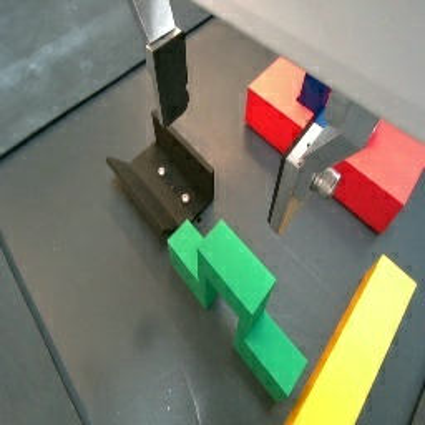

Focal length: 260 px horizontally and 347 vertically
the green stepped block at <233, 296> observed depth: 20.5cm
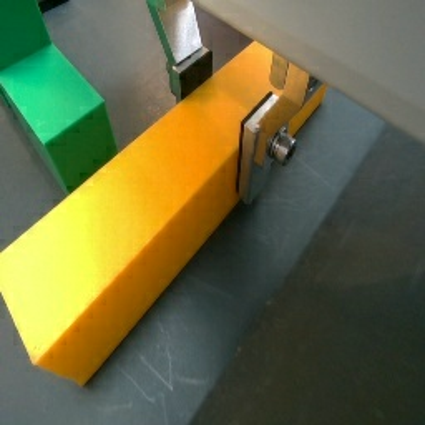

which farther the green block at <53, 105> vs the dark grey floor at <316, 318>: the green block
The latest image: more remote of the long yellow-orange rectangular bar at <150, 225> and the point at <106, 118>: the point at <106, 118>
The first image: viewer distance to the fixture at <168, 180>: 36.9cm
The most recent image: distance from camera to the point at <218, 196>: 12.1cm
